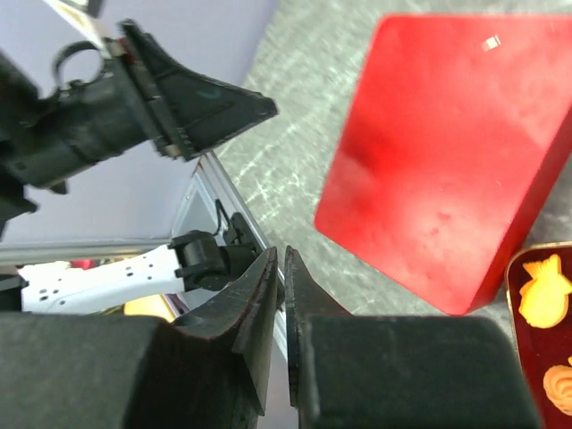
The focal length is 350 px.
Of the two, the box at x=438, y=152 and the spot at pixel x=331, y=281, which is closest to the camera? The box at x=438, y=152
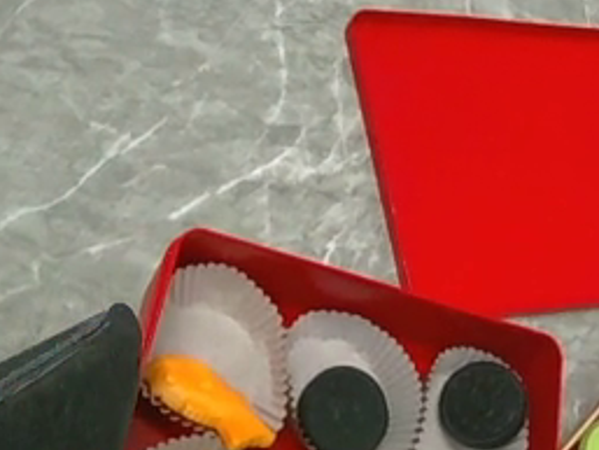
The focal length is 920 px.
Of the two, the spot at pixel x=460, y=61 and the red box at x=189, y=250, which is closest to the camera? The red box at x=189, y=250
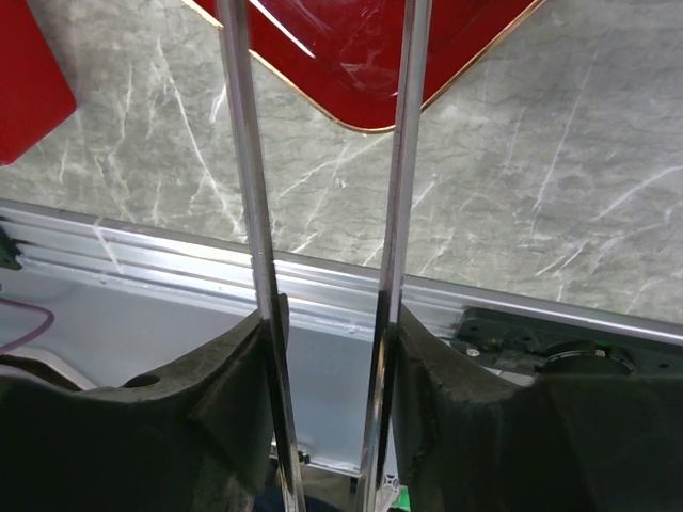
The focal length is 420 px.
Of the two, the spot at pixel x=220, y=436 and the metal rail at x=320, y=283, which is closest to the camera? The spot at pixel x=220, y=436
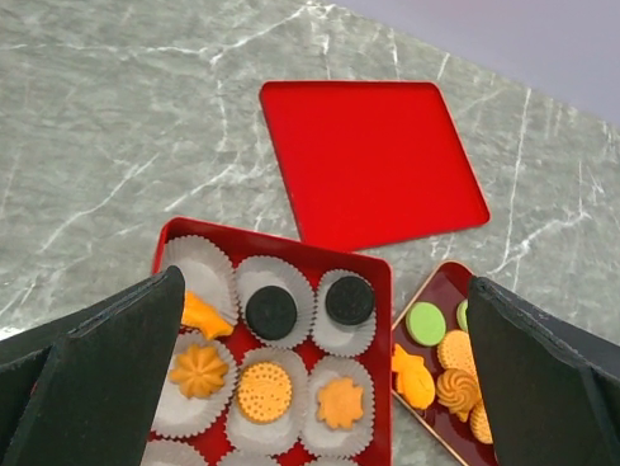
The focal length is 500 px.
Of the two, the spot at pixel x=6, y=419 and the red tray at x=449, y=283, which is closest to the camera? The spot at pixel x=6, y=419
